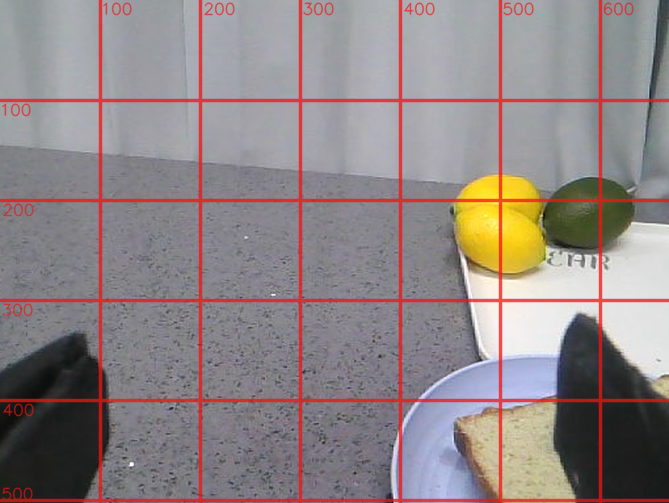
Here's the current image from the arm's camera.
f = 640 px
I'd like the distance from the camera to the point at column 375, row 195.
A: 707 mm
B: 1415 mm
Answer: A
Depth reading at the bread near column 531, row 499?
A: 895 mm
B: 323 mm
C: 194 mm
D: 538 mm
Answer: B
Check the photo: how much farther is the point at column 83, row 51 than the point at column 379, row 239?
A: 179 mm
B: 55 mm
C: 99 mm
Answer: C
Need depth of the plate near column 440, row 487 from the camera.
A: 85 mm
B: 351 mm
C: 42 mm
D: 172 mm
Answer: B
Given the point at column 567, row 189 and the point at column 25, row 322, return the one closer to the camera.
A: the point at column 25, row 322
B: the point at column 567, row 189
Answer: A
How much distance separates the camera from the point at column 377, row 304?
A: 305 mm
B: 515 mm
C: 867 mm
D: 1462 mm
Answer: B
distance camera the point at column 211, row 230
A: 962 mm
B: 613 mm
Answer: B
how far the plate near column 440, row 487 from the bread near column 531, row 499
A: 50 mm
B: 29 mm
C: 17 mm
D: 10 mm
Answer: A
